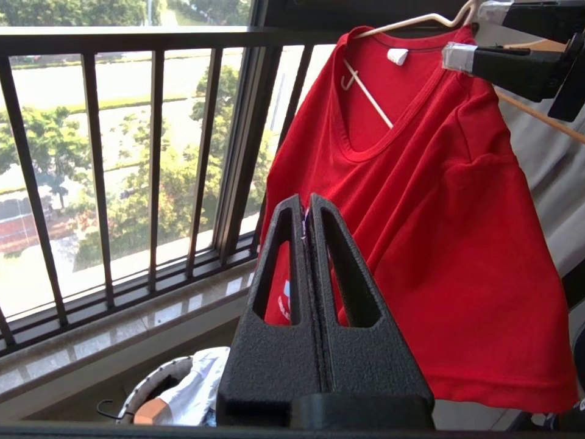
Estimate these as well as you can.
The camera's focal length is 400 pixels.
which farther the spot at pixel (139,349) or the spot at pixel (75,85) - The spot at pixel (139,349)
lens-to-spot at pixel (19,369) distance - 1.103 metres
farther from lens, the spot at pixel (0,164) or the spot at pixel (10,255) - The spot at pixel (10,255)
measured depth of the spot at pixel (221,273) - 1.544 metres
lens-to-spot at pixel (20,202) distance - 0.909 metres
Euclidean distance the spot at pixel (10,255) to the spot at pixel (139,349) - 0.534 metres
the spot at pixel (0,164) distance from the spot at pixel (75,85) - 0.240 metres
